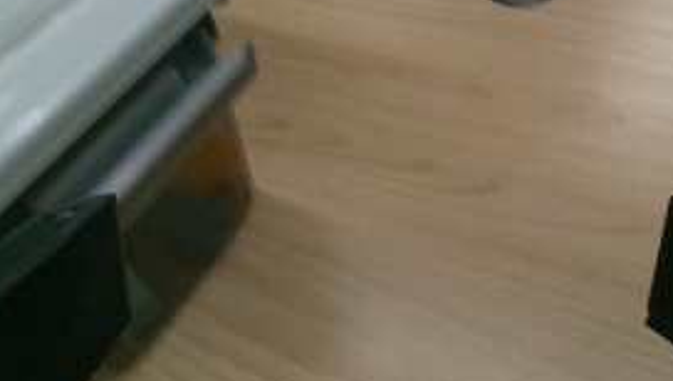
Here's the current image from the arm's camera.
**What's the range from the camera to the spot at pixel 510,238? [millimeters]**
It's about 235 mm away.

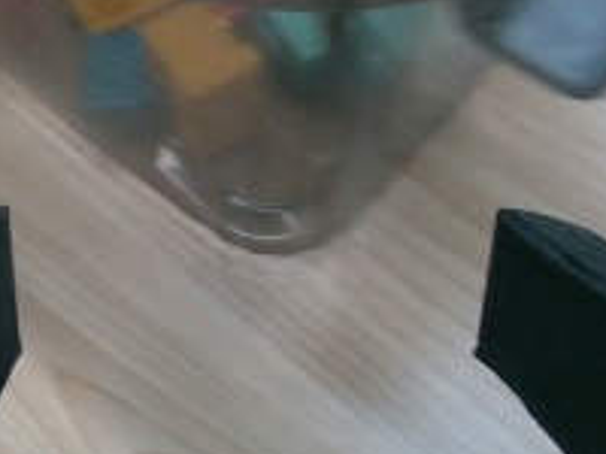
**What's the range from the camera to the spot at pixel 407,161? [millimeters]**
It's about 209 mm away.

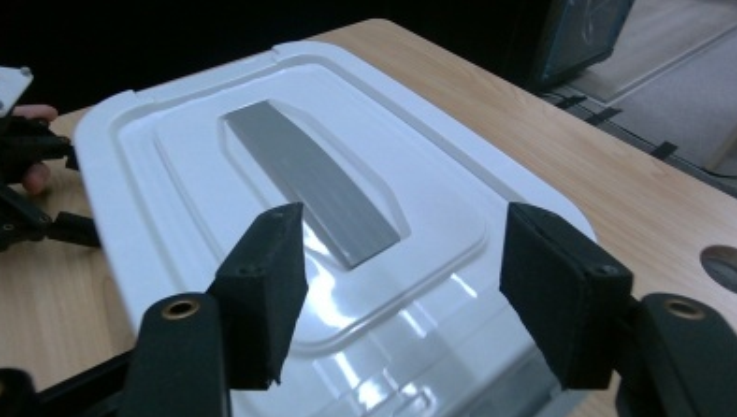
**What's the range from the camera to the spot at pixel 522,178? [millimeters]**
It's about 196 mm away.

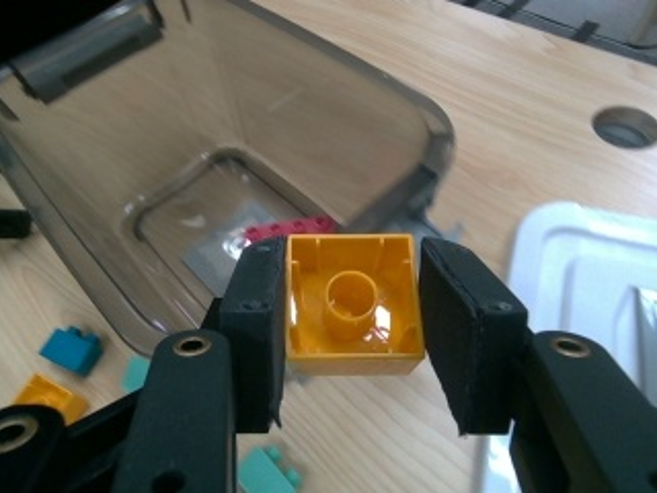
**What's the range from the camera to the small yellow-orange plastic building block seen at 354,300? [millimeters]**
It's about 106 mm away.

